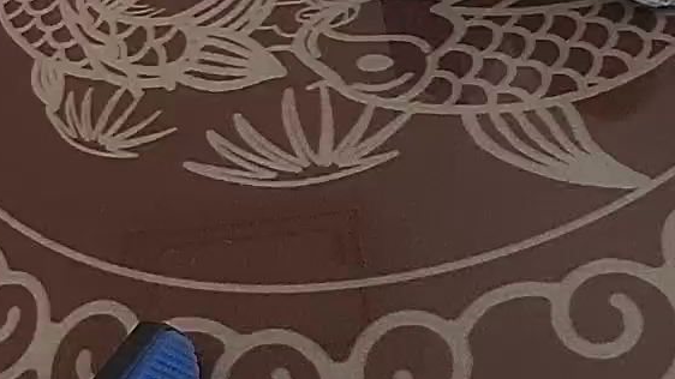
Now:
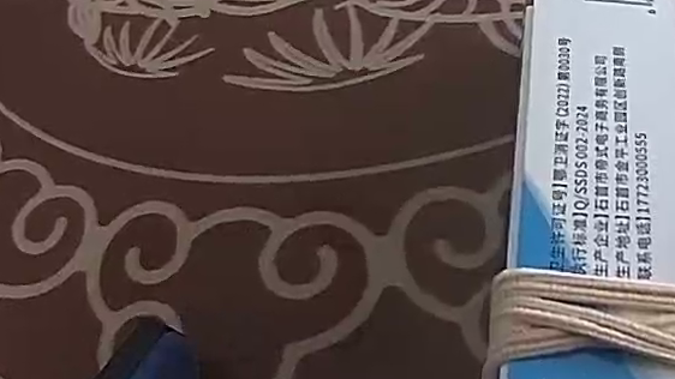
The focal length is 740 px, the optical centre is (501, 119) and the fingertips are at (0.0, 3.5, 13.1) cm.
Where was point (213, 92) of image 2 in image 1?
[172, 180]
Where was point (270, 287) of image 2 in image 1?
out of view
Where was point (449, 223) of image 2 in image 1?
[413, 353]
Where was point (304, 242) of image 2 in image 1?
[259, 363]
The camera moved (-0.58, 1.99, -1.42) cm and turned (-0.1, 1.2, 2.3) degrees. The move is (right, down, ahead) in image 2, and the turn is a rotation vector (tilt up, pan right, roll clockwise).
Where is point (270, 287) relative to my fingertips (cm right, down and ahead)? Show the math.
In image 1: out of view, so can't triangulate
Estimated depth ≈ 12.0 cm
Right of the camera ≈ -3.9 cm
Down from the camera ≈ 2.9 cm
From the fingertips = (right, down, depth) - fingertips = (-3.9, 2.9, 12.0) - (0.0, 3.5, 13.1) = (-3.9, -0.6, -1.1) cm
If I closed now, would that point be between the fingertips? maybe
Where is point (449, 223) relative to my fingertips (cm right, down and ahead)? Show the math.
In image 1: (413, 353)
Lens distortion: small
With the camera's turn undone = (413, 353) rotated by (0.1, -1.2, -2.3) degrees = (407, 356)
Parallax in y = 356 - 223 = 133 px
Pixels from centre = 356 - 119 = 237 px
Depth = (focal length * move down - pixels from centre * move ahead) / parallax = (740 * 1.99 - 237 * (-1.42)) / 133 = (1472.6 - (-336.54)) / 133 = 1809.14 / 133 = 13.6 cm
Right of the camera = (x - centre x) * depth / focal length = (449 - 501) * 13.6 / 740 = -1.0 cm
Down from the camera = (y - centre y) * depth / focal length = (223 - 119) * 13.6 / 740 = 1.9 cm
From the fingertips = (right, down, depth) - fingertips = (-1.0, 1.9, 13.6) - (0.0, 3.5, 13.1) = (-1.0, -1.6, 0.5) cm
If I closed now, would that point be between the fingertips? maybe
